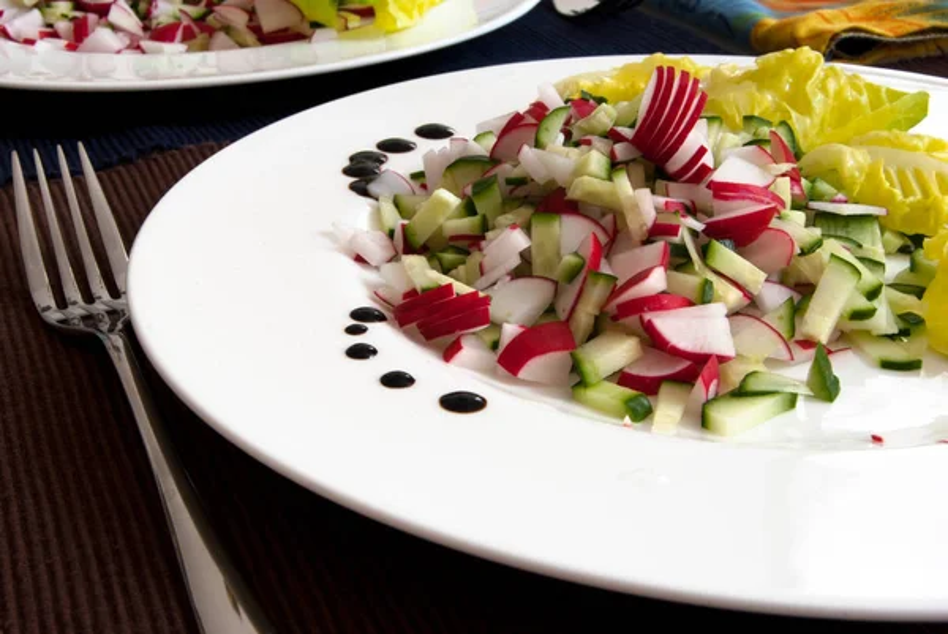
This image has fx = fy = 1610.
Input: Estimate the camera's range to the chopped radish located at 541,353.
[A] 70.1 in
[B] 14.8 in
[C] 152.5 in
[D] 32.2 in
Output: B
Input: Q: distance between the red radish slice located at 691,335 and the diced cucumber located at 743,411?
[A] 1.0 in
[B] 0.2 in
[C] 0.5 in
Output: A
Input: is the camera less than 30 in away from the yellow lettuce leaf located at 811,98
[A] Yes
[B] No
Output: A
Input: Give the 3D distance separating the chopped radish located at 541,353 and the yellow lettuce leaf located at 811,98.
[A] 6.2 in
[B] 10.3 in
Output: A
Input: Please report the distance between the lens and the diced cucumber located at 743,411.
[A] 20.0 in
[B] 14.2 in
Output: B
Input: What distance is the red radish slice located at 691,335 from the camera at?
[A] 14.9 in
[B] 8.7 in
Output: A
Input: What depth does the camera see the surface at 26,543 at?
[A] 13.9 in
[B] 24.2 in
[C] 42.3 in
[D] 73.7 in
Output: A
Input: What's the depth to the surface at 454,427?
[A] 25.3 in
[B] 47.2 in
[C] 13.6 in
[D] 87.8 in
Output: C
